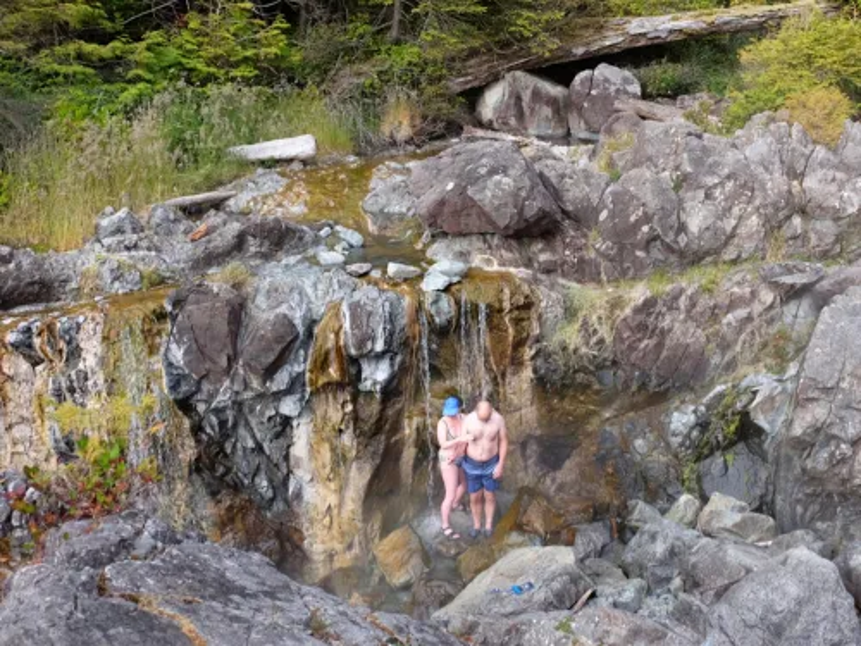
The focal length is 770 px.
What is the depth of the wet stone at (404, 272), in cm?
819.9
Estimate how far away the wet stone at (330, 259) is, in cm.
865.6
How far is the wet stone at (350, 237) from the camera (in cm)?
945.3
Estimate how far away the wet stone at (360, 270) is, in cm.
820.3
